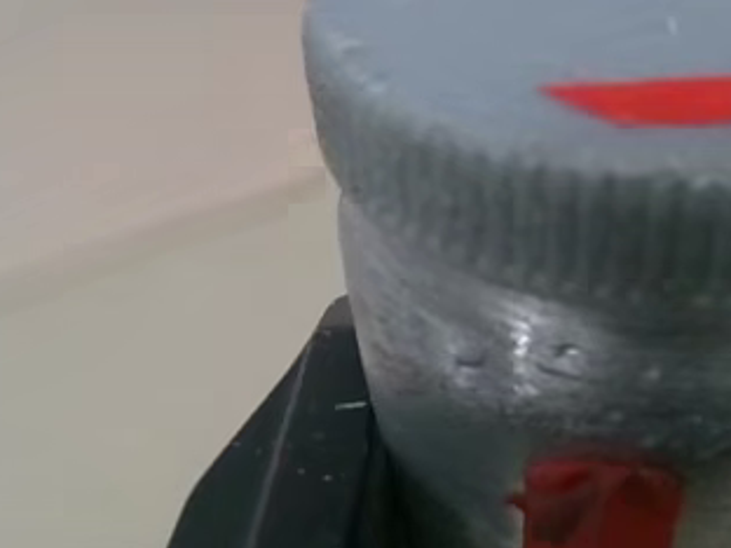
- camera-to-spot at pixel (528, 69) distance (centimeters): 5.4
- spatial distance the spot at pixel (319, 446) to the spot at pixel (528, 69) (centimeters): 3.1
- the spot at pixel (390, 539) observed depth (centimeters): 6.8
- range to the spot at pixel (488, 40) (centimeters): 5.7
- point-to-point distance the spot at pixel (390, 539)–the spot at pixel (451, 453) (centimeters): 1.1
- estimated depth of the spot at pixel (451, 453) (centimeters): 6.2
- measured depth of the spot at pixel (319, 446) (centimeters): 6.8
